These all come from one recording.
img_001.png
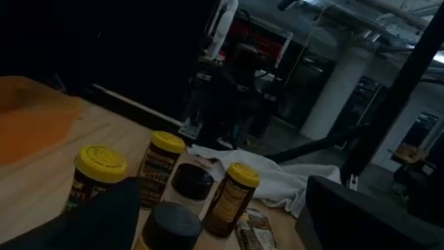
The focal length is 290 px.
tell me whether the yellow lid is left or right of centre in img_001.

left

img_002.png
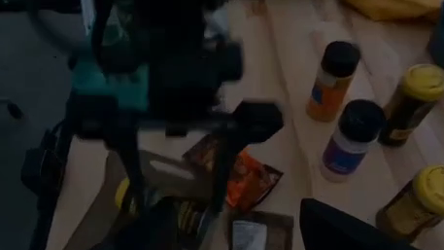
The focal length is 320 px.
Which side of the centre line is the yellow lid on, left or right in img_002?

right

